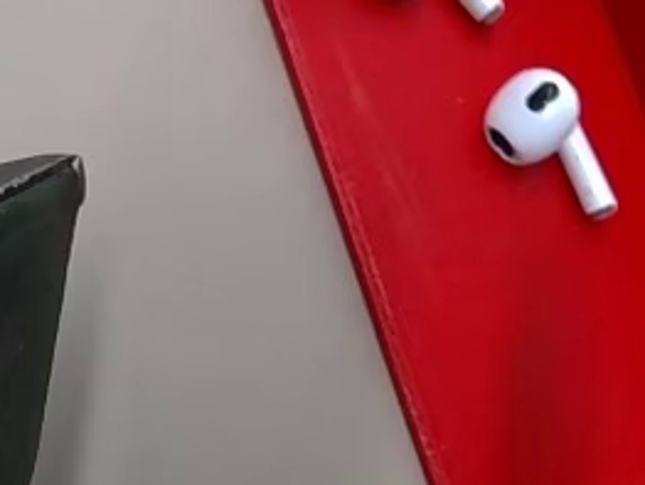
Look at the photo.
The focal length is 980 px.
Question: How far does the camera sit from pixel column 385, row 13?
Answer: 177 millimetres

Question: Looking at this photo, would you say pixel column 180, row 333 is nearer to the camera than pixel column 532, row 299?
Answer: yep

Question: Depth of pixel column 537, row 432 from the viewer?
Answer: 171 millimetres

